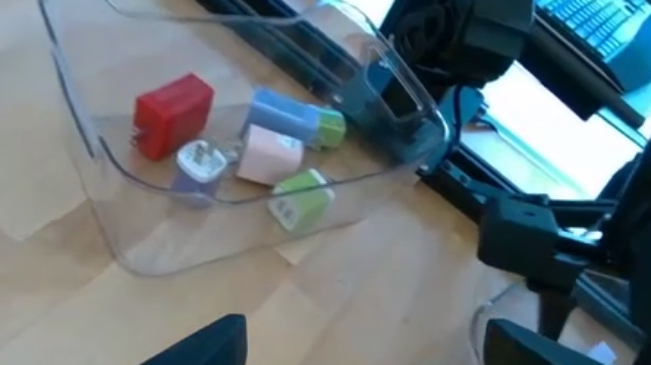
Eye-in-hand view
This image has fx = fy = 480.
Prompt: Shift the hand to face the red block at x=172, y=113: how much over and up or down? Answer in a sentence.
Response: Shift 11.7 cm left and 3.4 cm up.

Prompt: Is the red block at x=172, y=113 beyond where the jaws end up after a 17 cm advance along their pointing direction? Reply YES or NO.
Response: YES

